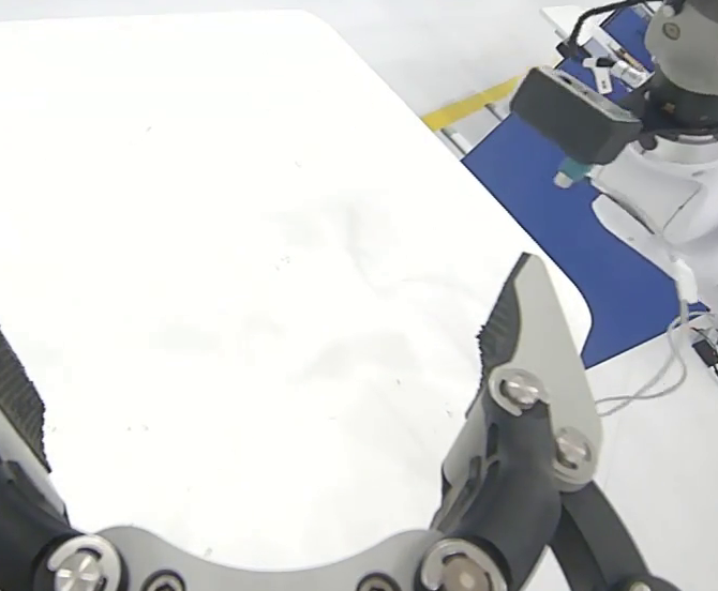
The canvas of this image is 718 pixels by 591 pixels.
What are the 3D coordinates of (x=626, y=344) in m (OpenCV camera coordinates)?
(0.651, 0.115, 1.387)

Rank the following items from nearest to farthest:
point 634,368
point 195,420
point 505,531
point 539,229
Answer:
1. point 505,531
2. point 195,420
3. point 539,229
4. point 634,368

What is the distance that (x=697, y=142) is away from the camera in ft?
1.20

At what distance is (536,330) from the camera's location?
107 mm

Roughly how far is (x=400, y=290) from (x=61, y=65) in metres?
0.38

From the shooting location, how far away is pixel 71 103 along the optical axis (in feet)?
1.25

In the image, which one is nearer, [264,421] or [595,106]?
[595,106]

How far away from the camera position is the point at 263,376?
0.37 meters

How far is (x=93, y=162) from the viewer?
36.7cm

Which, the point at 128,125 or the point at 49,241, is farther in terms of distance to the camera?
the point at 128,125

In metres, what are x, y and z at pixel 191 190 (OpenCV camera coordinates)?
(-0.141, -0.089, 0.417)

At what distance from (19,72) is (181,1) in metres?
1.79

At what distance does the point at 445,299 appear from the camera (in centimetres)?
55.5

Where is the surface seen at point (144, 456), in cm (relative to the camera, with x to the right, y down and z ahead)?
(-12.3, 9.4, 28.8)

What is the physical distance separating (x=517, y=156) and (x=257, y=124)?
91.2cm

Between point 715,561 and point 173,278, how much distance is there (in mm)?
2417

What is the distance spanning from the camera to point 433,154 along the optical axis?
0.72 m

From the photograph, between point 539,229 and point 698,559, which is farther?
point 698,559

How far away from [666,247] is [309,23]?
55.2 cm

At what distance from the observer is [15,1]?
4.231 feet

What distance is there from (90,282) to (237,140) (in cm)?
22.9

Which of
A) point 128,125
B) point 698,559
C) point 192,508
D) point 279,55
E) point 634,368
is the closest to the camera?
point 192,508

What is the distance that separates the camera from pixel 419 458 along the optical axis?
1.383 feet
